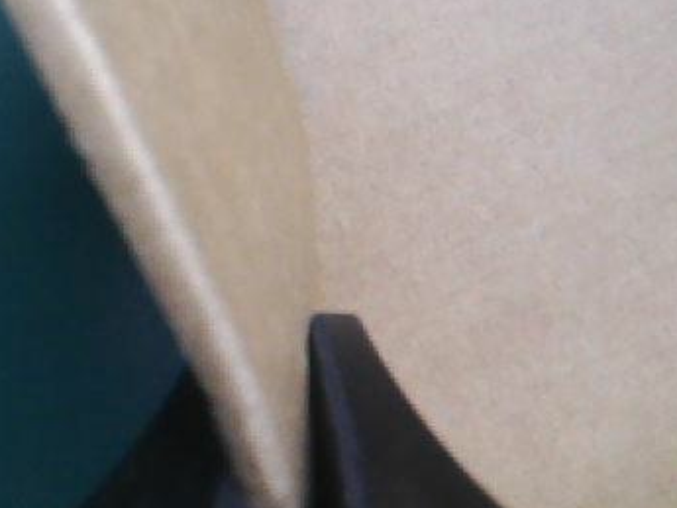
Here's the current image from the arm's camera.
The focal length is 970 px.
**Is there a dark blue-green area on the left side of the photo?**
Yes, there is.

**Depth to the spot at (214, 336), please. Report lengths in m. Digits only.**
0.082

**what is distance of the spot at (497, 142) to the camera
Report lengths in m. Digits only.**
0.210

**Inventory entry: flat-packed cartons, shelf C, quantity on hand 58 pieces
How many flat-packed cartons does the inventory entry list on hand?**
The entry lists 58 pieces on hand.

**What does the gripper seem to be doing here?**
Gripping a cardboard-like edge

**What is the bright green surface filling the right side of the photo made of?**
The surface on the right is pale tan rather than bright green, and it looks like cardboard.

